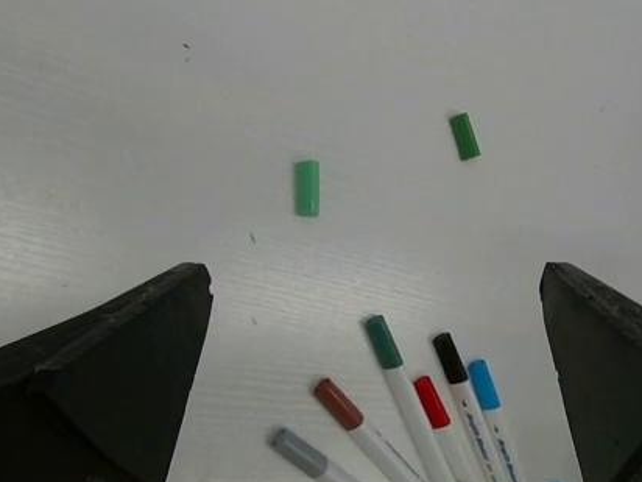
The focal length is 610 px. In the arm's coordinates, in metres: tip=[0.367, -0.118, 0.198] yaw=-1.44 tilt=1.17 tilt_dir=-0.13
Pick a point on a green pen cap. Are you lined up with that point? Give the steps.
Green pen cap: at (385, 348)
Going straight down, the gripper lands at: (195, 308)
Offset right in the image ≈ 0.107 m
Offset up in the image ≈ -0.020 m
Image right, in the arm's axes = (cos(yaw), sin(yaw)) = (cos(-1.44), sin(-1.44)) = (0.130, -0.991)
Image up, in the arm's axes = (-sin(yaw), cos(yaw)) = (0.991, 0.130)
Move = offset right × image right + offset up × image up = 0.107 × (0.130, -0.991) + (-0.020) × (0.991, 0.130) = (-0.006, -0.109) m
New position = tip + move = (0.367, -0.118) + (-0.006, -0.109) = (0.361, -0.227) m
Distance to move = √((-0.006)² + (-0.109)²) = 0.109 m
Lined up (within 0.02 m)? 0.109 ≥ 0.02, so no
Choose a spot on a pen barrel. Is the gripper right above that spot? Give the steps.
Pen barrel: at (388, 460)
Going straight down, the gripper lands at: (195, 308)
Offset right in the image ≈ 0.110 m
Offset up in the image ≈ -0.082 m
Image right, in the arm's axes = (cos(yaw), sin(yaw)) = (cos(-1.44), sin(-1.44)) = (0.130, -0.991)
Image up, in the arm's axes = (-sin(yaw), cos(yaw)) = (0.991, 0.130)
Move = offset right × image right + offset up × image up = 0.110 × (0.130, -0.991) + (-0.082) × (0.991, 0.130) = (-0.067, -0.120) m
New position = tip + move = (0.367, -0.118) + (-0.067, -0.120) = (0.300, -0.238) m
Distance to move = √((-0.067)² + (-0.120)²) = 0.137 m
Lined up (within 0.02 m)? 0.137 ≥ 0.02, so no
